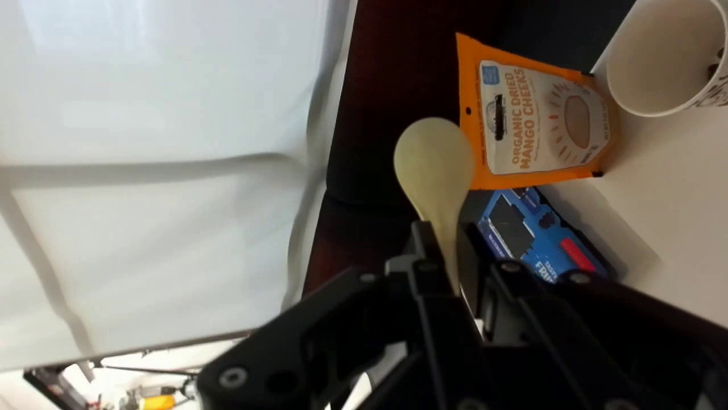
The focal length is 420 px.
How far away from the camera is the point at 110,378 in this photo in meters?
3.327

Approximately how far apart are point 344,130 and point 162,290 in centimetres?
110.9

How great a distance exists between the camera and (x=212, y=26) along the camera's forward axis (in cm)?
101.3

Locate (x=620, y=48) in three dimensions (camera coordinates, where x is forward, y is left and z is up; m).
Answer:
(0.334, -0.202, 0.127)

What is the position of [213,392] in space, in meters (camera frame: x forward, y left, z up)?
(0.079, 0.029, -0.035)

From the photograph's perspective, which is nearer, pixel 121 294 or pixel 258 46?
pixel 258 46

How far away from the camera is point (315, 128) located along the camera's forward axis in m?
1.311

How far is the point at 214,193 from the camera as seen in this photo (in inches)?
55.53

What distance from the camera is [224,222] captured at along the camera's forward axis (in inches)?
60.10

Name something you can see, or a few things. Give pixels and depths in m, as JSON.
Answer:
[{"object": "pale cream spoon", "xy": [436, 165], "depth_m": 0.189}, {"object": "orange pouch", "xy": [546, 114], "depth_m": 0.421}]

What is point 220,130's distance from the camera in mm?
1236

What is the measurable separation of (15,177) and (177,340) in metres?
1.144

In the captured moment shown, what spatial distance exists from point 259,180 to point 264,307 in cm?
84.4

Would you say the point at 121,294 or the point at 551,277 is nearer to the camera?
the point at 551,277

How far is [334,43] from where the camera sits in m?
1.125

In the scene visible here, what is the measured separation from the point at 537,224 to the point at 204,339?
201.3 centimetres

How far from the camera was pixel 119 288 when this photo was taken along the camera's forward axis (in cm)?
165.5
